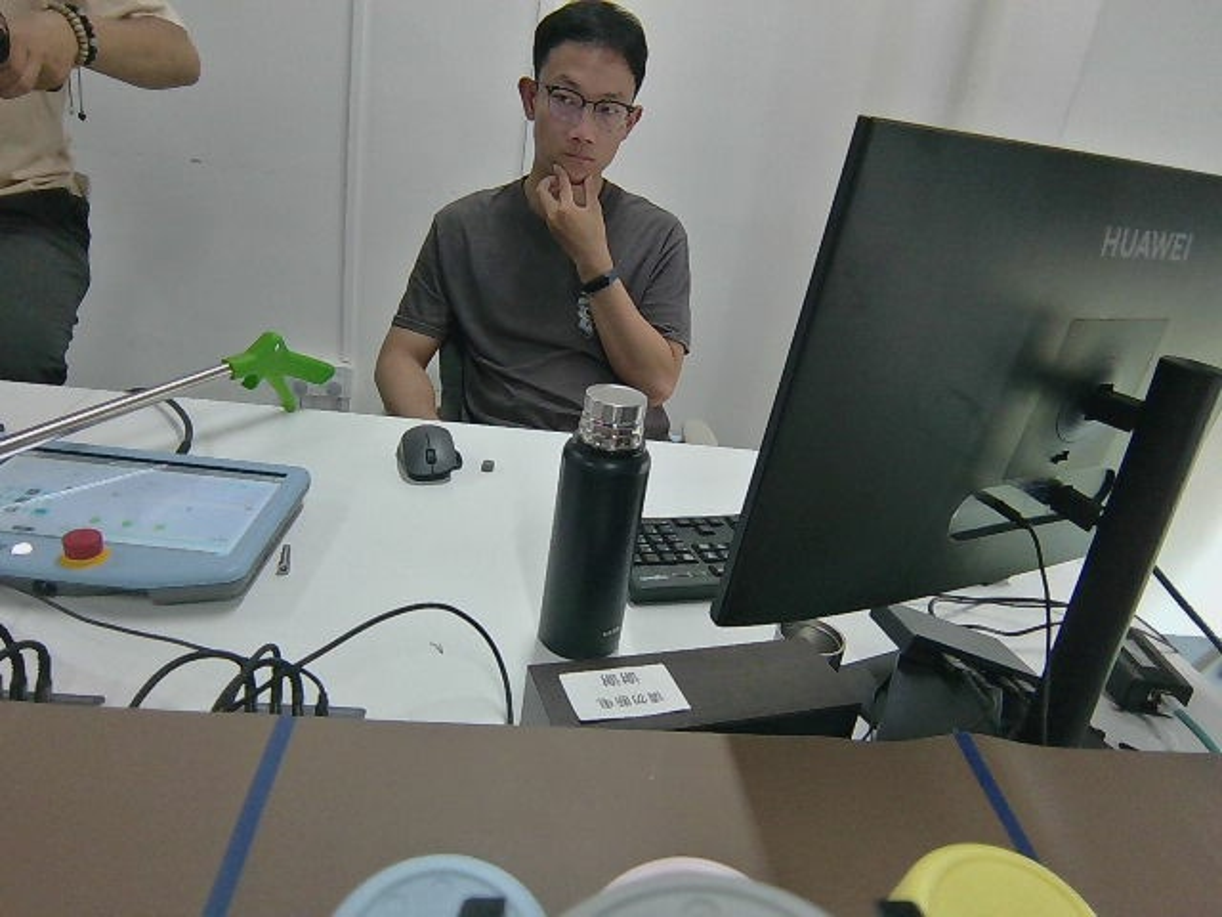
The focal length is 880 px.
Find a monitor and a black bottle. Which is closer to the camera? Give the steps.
Monitor: at (917, 362), depth ≈ 52.1 cm
Black bottle: at (592, 520), depth ≈ 68.4 cm
Depths: 52.1 < 68.4
Answer: monitor
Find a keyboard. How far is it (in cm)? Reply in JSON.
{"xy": [678, 553], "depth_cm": 88.6}
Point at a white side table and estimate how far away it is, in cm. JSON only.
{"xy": [382, 574], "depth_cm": 81.4}
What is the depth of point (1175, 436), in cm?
56.1
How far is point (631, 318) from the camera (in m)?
1.426
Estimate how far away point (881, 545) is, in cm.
59.5
